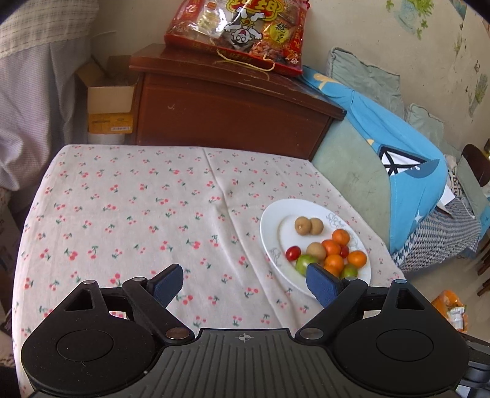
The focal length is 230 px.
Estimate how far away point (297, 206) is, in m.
0.391
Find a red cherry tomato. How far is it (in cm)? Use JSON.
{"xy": [293, 252], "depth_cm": 29.6}
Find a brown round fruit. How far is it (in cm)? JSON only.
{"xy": [302, 224], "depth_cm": 34.4}
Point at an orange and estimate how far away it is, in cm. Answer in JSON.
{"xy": [356, 257], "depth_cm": 31.9}
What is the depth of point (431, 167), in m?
0.302
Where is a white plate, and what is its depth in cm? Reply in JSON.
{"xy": [279, 235], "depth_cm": 33.3}
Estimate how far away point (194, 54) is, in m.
0.443
